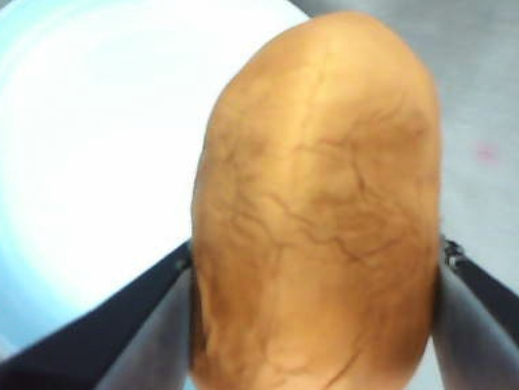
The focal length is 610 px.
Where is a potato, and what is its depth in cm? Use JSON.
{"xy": [314, 212], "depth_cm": 10.0}
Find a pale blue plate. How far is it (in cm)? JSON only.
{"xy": [72, 111], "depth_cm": 28.6}
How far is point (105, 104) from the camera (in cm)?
28.7
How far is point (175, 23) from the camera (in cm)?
28.4
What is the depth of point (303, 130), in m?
0.101
